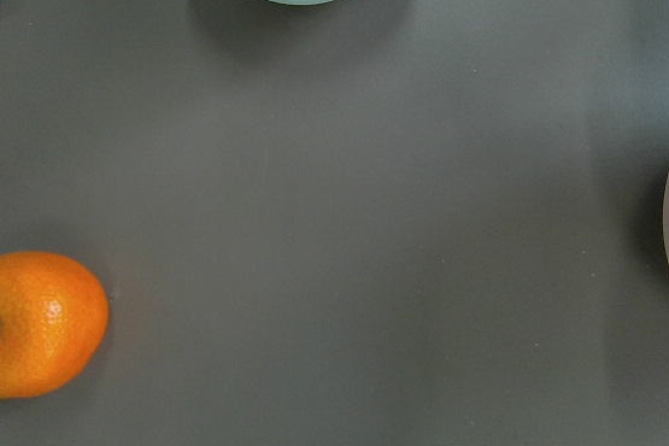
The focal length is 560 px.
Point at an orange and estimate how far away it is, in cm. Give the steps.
Location: (52, 299)
Opposite edges: (54, 254), (54, 389)
Apparent size = 389 - 254 = 135 px
Physical size ≈ 6.7 cm
Distance = focal length · physical size / apparent size = 560 · 6.7 / 135 = 27.8 cm
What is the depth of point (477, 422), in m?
0.301
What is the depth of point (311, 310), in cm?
31.0
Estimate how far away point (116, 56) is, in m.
0.333
